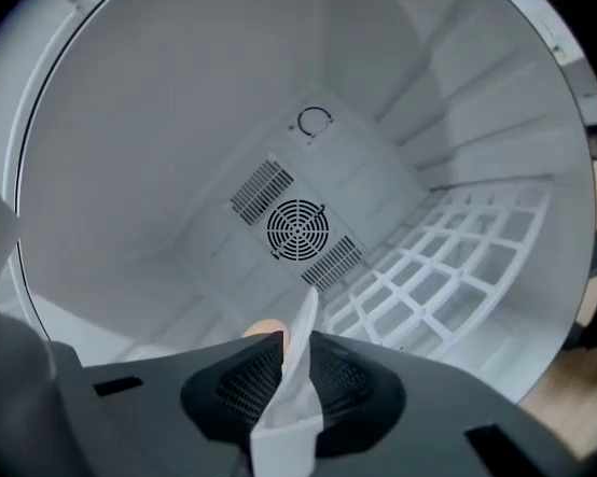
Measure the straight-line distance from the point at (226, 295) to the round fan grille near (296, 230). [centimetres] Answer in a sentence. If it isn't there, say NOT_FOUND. Measured in 3D, the distance from the point at (226, 295) to the round fan grille near (296, 230) is 14.9 centimeters.
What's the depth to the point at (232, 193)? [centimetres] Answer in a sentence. The distance from the camera to the point at (232, 193) is 21.4 centimeters.
